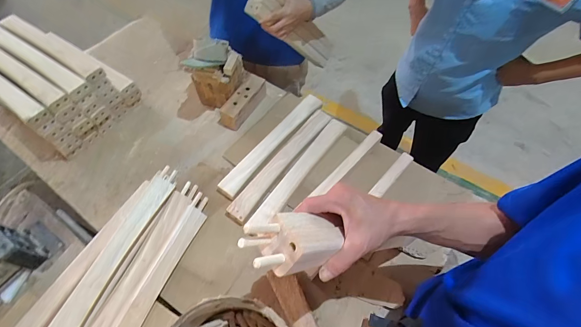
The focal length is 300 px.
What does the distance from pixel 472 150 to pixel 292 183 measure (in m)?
1.494

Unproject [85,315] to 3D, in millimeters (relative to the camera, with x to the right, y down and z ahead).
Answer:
(-353, 261, 499)

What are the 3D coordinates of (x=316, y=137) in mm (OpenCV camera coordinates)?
(64, -64, 754)

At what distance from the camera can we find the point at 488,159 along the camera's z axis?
1.781 metres

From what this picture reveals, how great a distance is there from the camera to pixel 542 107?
5.377 ft

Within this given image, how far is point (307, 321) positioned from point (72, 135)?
67.7 cm

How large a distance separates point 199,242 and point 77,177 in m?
0.352

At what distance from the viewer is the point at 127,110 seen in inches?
31.27

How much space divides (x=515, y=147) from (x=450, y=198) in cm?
134.0

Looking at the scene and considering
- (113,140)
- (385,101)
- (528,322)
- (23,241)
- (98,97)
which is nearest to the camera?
(528,322)

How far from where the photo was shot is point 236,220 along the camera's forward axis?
0.666 m

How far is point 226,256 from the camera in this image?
2.111 ft

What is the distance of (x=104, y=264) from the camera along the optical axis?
0.549 metres

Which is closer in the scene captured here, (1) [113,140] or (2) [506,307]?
(2) [506,307]

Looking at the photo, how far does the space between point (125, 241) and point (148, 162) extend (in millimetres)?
228

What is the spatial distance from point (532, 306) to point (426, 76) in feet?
2.383

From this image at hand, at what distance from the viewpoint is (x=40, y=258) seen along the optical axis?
1.931ft

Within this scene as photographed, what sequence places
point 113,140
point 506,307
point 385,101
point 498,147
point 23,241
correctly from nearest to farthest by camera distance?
point 506,307 < point 23,241 < point 113,140 < point 385,101 < point 498,147

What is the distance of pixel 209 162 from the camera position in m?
0.753

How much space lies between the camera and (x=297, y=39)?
81.7 cm

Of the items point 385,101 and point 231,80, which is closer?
point 231,80

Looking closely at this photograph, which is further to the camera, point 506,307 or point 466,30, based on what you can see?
point 466,30

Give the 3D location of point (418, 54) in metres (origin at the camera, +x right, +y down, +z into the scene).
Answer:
(0.347, -0.297, 0.843)
